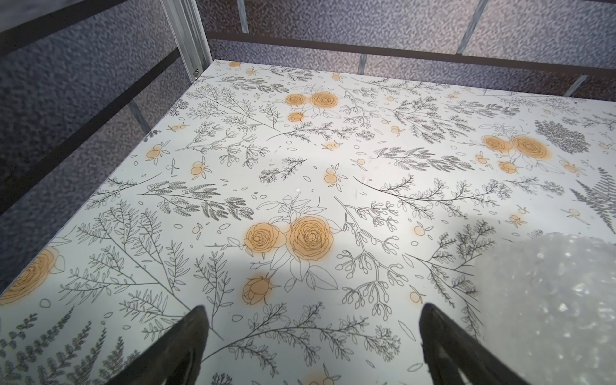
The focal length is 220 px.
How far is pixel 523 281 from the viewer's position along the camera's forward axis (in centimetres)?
11.6

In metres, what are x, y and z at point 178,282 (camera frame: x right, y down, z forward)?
(-0.098, 0.063, 0.160)

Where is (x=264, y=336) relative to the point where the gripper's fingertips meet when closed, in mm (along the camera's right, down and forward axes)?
(-31, 39, 47)

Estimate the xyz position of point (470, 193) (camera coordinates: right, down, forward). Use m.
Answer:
(0.161, 0.002, 0.218)

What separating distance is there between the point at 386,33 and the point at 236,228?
35.5 centimetres

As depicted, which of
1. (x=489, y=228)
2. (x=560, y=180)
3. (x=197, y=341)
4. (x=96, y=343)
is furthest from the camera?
(x=560, y=180)

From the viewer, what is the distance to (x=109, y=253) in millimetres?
170

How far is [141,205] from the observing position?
0.20 metres

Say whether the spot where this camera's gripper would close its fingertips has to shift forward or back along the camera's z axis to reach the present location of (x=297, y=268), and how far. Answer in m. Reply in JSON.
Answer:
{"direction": "forward", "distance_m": 0.074}

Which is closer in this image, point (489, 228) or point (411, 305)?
point (411, 305)

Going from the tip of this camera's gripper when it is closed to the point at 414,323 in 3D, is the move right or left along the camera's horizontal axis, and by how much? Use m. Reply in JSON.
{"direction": "right", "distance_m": 0.072}

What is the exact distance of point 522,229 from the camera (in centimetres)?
19.5

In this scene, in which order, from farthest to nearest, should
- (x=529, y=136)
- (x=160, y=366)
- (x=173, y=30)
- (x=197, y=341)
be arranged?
1. (x=173, y=30)
2. (x=529, y=136)
3. (x=197, y=341)
4. (x=160, y=366)

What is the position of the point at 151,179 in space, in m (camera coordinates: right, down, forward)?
(-0.159, -0.011, 0.215)

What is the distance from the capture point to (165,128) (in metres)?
0.26

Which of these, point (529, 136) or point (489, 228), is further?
point (529, 136)

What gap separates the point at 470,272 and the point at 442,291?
0.03 meters

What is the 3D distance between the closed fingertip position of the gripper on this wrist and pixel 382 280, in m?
0.09

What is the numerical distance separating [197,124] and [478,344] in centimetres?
30.4

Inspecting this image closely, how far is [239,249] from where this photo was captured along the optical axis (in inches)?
6.93

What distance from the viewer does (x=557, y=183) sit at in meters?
0.23

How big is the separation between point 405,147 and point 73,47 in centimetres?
36.6

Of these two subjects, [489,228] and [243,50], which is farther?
[243,50]

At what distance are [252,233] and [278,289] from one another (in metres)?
0.05

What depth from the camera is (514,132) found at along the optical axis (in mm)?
279

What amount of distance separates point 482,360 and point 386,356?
92 mm

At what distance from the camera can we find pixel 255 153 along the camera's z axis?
0.791ft
